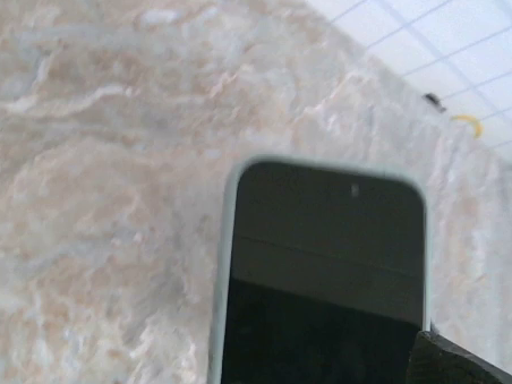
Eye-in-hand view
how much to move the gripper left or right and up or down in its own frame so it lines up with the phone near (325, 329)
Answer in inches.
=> right 1.7in, down 1.2in
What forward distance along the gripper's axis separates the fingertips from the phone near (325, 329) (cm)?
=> 4.3cm
